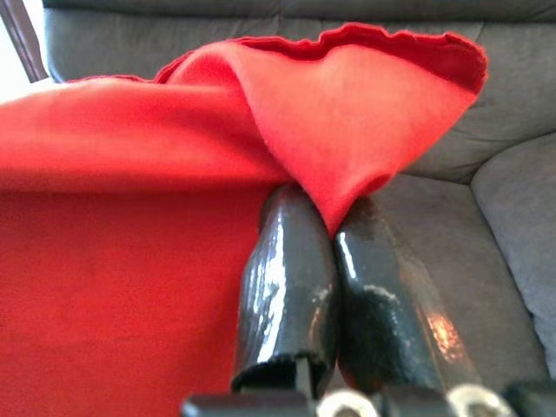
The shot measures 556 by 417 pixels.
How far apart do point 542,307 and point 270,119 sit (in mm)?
515

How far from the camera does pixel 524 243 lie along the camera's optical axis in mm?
510

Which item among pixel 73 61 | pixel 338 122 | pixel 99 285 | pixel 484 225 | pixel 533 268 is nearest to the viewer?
pixel 338 122

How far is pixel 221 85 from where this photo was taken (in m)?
0.088

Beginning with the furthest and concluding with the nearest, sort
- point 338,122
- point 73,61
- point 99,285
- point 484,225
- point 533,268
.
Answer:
point 73,61 > point 484,225 > point 533,268 > point 99,285 > point 338,122

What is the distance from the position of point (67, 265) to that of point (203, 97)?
0.075 metres

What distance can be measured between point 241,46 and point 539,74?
0.786m

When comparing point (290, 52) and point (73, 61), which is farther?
point (73, 61)

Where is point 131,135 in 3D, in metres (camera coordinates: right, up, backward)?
(-0.038, 0.018, -0.091)

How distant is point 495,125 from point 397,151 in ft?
2.493

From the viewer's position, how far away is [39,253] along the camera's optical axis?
0.114 metres

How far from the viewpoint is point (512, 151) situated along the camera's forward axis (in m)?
0.682

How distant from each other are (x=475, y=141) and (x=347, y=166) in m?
0.762

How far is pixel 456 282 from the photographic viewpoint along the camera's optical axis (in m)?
0.484

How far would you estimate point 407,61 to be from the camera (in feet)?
0.262

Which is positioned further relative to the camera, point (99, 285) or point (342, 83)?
point (99, 285)

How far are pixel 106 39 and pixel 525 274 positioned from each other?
3.366 feet

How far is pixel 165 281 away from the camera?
0.107 metres

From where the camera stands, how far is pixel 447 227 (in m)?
0.591

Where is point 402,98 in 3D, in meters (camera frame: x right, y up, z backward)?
(0.028, 0.024, -0.078)

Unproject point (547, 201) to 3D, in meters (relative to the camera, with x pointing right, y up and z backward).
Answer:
(0.414, 0.005, -0.527)

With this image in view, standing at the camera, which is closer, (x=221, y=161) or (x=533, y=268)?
(x=221, y=161)

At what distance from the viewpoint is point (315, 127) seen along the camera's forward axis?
7.3cm
